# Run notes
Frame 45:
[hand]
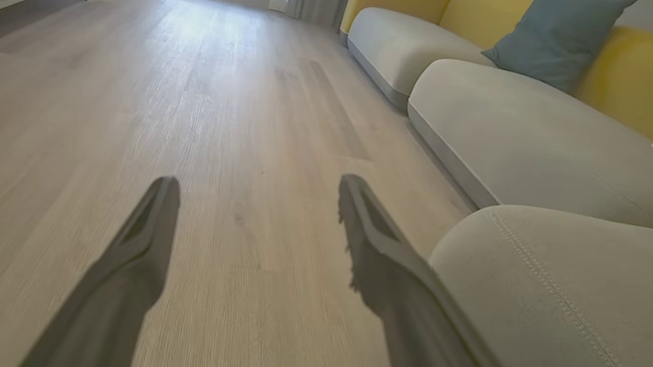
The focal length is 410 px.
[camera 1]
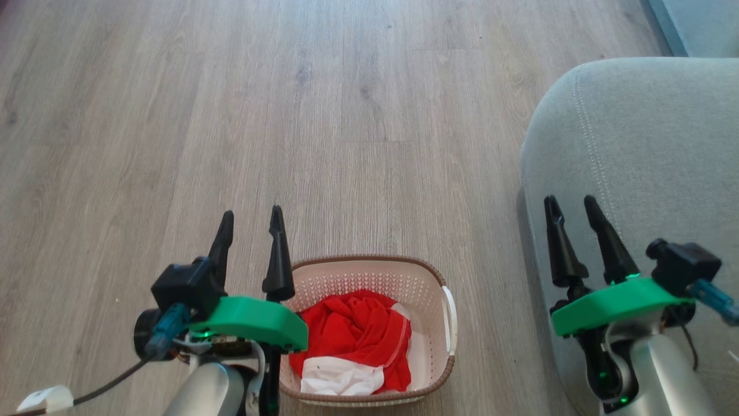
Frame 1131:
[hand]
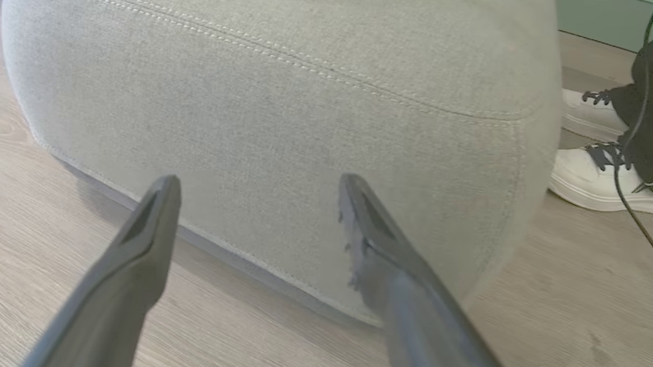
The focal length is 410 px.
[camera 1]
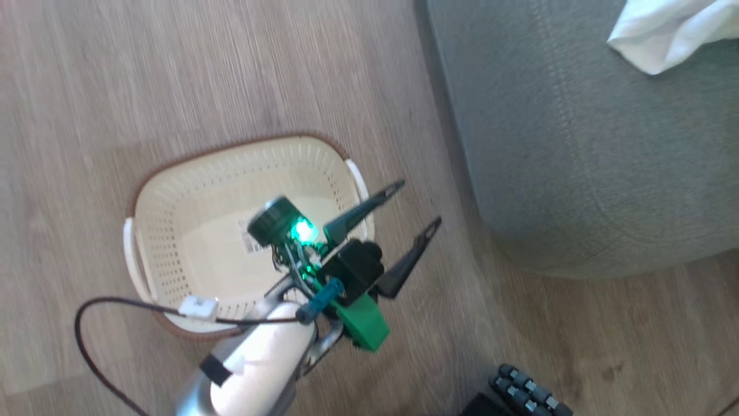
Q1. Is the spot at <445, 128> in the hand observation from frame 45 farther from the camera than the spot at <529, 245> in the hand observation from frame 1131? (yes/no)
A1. yes

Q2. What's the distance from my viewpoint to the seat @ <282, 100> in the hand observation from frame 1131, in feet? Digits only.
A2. 1.0

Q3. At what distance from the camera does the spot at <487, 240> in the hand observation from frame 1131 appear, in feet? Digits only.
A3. 1.1

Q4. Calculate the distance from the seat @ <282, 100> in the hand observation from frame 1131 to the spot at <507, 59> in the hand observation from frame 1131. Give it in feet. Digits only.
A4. 0.6

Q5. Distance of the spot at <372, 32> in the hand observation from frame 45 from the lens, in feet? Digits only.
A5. 7.9

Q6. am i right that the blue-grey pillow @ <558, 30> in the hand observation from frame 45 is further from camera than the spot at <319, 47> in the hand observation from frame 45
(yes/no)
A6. no

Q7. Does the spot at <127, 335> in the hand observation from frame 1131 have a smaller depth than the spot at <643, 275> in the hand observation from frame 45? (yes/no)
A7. yes

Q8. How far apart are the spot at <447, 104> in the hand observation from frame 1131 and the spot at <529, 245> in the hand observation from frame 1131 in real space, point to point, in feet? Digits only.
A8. 1.6

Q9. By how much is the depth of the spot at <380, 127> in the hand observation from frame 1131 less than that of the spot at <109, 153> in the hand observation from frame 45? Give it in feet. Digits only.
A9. 2.5

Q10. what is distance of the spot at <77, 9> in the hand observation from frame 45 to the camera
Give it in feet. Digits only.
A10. 6.5

